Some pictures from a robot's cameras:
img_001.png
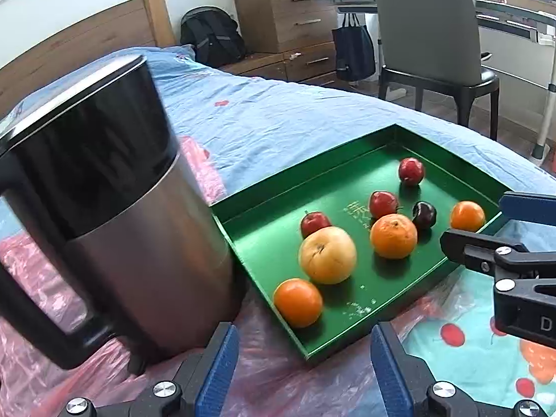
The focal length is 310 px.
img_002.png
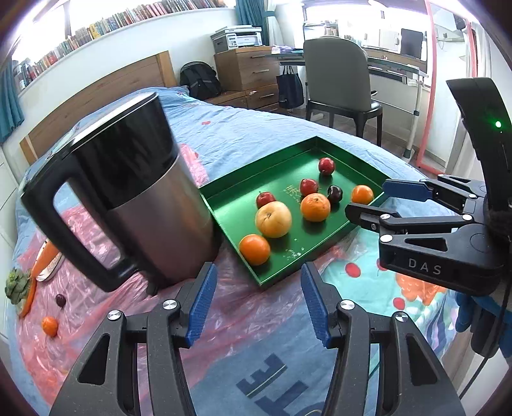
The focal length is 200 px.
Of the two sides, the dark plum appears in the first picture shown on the right.
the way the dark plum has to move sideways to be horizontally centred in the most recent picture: left.
